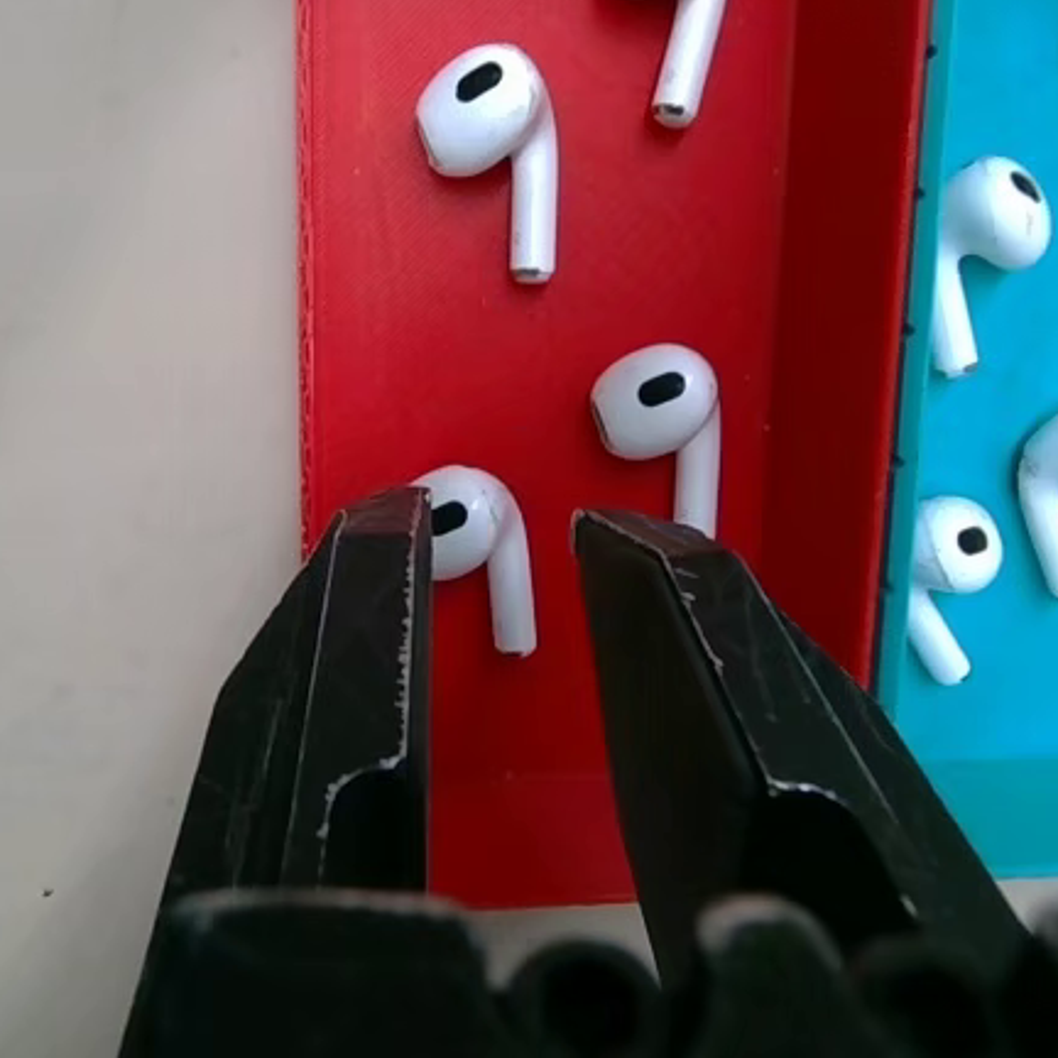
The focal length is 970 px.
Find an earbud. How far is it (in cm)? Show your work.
Pixel: (483, 113)
Edge pixels: (463, 54), (539, 282)
Span in the image = √((539 − 463)² + (282 − 54)²) = 240 px
True span ≈ 3.1 cm
Distance = focal length × true span ÷ span in the image = 970 × 3.1 ÷ 240 = 12.5 cm
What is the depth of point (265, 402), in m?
0.139
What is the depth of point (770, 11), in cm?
13.7
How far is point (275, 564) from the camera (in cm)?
14.3
